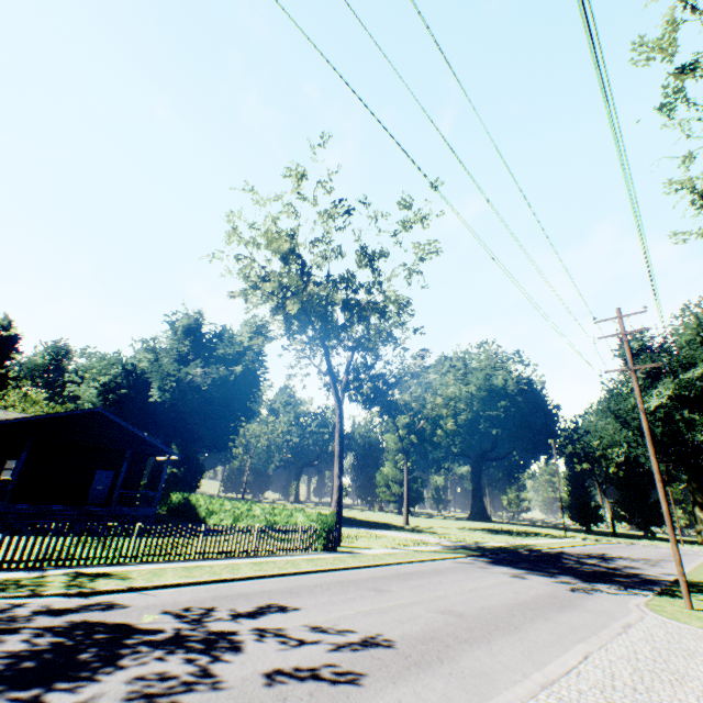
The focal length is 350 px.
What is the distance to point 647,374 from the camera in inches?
2194

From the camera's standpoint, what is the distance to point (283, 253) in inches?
876

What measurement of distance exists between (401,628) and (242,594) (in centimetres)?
466

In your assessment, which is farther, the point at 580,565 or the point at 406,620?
the point at 580,565

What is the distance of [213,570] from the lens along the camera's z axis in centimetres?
1212

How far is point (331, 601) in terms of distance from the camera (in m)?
10.1

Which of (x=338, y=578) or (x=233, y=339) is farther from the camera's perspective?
(x=233, y=339)

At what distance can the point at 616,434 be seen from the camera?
58.7 meters

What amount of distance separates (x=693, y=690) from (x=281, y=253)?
2287 cm

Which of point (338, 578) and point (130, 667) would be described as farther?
point (338, 578)

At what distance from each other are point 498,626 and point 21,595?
1169 cm

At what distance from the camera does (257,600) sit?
9664mm

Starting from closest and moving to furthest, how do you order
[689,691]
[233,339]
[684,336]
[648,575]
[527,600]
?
[689,691] < [527,600] < [648,575] < [233,339] < [684,336]

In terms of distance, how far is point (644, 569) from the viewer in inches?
865

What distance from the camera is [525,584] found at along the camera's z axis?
14445mm

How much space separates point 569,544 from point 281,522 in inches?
1196

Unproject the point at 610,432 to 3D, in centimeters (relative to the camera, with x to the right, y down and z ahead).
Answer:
(4347, 1357, 5906)

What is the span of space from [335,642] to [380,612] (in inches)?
103

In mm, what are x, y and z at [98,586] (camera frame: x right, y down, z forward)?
(-6775, 6276, 9406)

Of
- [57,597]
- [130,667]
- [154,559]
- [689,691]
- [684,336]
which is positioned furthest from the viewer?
[684,336]

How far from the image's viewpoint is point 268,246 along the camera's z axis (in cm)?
2436

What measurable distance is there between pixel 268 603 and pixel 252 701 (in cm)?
482

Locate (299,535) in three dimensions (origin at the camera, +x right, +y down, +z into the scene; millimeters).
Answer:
(-2607, 9193, 17562)
